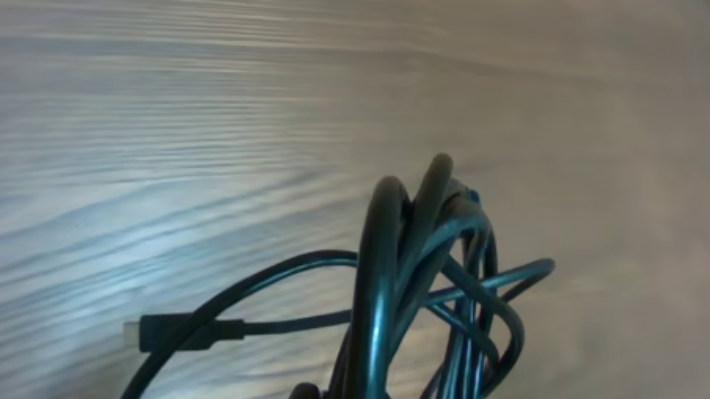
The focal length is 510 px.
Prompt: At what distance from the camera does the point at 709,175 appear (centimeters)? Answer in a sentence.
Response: The distance from the camera to the point at 709,175 is 65.3 cm.

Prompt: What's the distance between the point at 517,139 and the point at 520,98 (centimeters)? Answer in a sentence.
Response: In the real scene, the point at 517,139 and the point at 520,98 are separated by 4.7 cm, point to point.

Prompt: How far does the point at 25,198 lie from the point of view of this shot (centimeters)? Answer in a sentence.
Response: The estimated depth of the point at 25,198 from the camera is 26.3 cm.

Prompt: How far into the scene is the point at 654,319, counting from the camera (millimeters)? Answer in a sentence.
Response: The z-distance from the camera to the point at 654,319 is 510 mm.

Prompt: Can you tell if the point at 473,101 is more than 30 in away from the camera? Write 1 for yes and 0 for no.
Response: 0

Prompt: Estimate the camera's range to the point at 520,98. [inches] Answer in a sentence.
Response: The point at 520,98 appears at a camera distance of 19.6 in.

